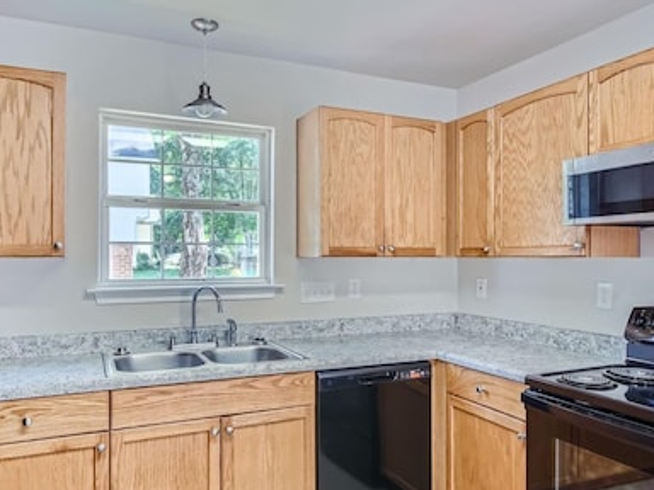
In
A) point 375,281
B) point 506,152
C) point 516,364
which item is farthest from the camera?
point 375,281

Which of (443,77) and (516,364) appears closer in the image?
(516,364)

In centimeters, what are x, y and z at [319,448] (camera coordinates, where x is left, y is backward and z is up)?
(4, -234, -90)

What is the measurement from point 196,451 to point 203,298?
2.82 feet

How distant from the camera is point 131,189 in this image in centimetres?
272

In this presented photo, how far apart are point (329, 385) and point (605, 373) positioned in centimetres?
111

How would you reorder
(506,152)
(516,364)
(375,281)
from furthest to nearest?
1. (375,281)
2. (506,152)
3. (516,364)

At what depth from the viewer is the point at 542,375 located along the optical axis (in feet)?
6.83

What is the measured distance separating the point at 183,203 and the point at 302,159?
686 mm

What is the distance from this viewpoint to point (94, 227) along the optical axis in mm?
2583

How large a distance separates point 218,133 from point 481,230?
4.91 ft

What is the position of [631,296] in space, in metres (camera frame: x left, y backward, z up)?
(-1.36, -2.45, -0.24)

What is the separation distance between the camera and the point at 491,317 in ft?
10.6

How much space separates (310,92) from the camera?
10.2ft

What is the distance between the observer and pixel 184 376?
2.11 m

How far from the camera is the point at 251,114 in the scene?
294cm

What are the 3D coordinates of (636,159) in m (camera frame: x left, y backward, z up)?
(-1.12, -2.00, 0.31)

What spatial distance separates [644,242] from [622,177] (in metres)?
0.51

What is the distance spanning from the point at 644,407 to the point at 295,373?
130cm

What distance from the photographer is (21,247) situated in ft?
6.98

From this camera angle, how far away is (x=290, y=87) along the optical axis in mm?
3051

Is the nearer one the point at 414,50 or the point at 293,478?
the point at 293,478

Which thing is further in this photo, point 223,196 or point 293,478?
point 223,196
